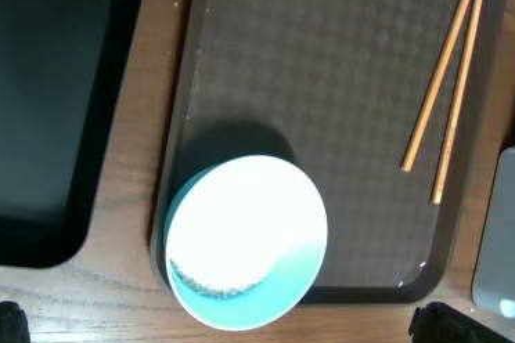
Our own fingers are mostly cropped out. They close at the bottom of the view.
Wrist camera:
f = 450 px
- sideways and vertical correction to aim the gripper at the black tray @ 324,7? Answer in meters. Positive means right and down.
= +0.082, -0.030
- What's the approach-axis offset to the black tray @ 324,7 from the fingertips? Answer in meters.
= 0.299
